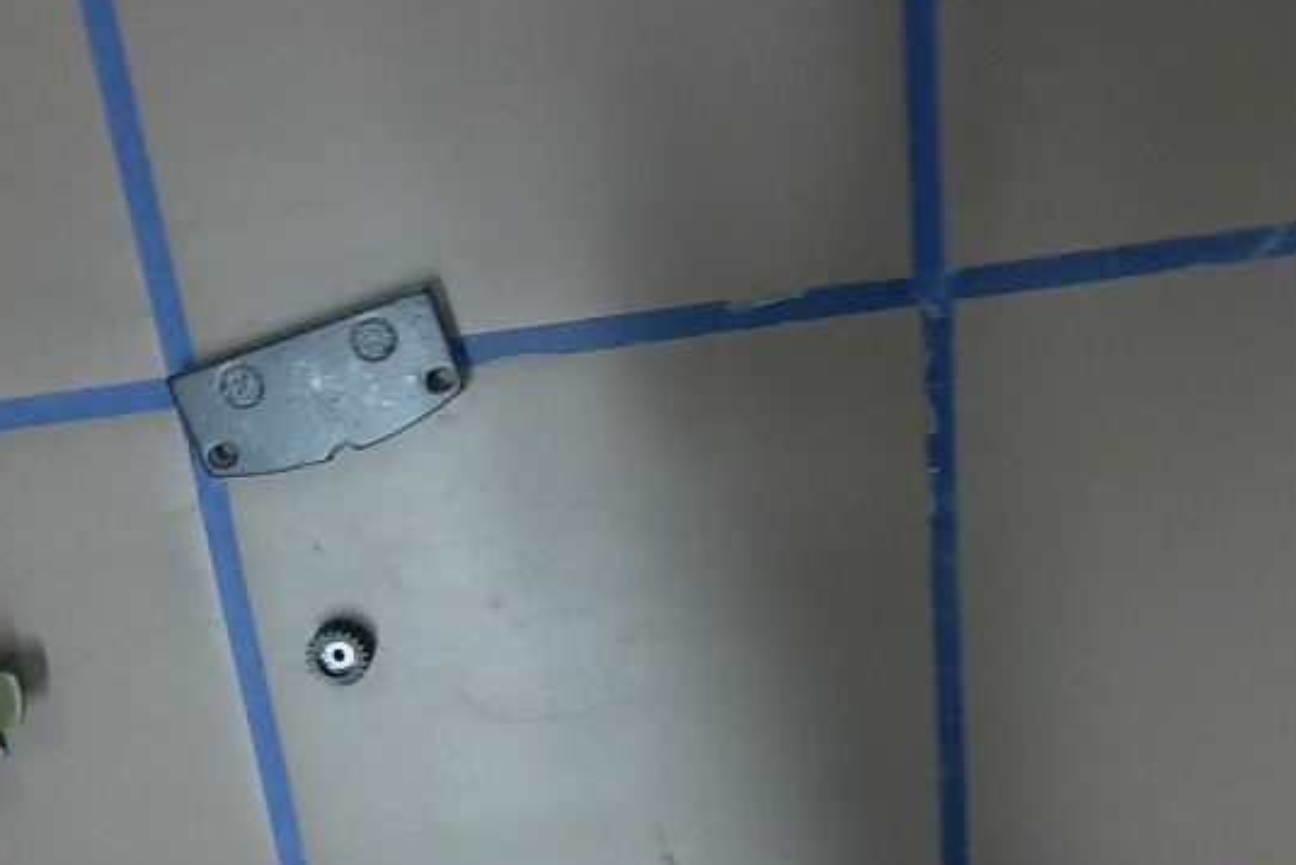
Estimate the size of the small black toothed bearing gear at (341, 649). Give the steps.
Actual size ≈ 2.2 cm
Endpoints: (327, 677), (357, 619)
Apparent size = √((357 − 327)² + (677 − 619)²) = 65 px
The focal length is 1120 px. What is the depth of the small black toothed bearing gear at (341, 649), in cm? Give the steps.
Depth = focal length × actual size / apparent size = 1120 × 2.2 / 65 = 37.9 cm
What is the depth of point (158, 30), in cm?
33.3
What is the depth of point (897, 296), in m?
0.355
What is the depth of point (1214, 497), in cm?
37.4
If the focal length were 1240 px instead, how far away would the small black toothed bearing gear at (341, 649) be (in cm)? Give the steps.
Depth = focal length × actual size / apparent size = 1240 × 2.2 / 65 = 42.0 cm
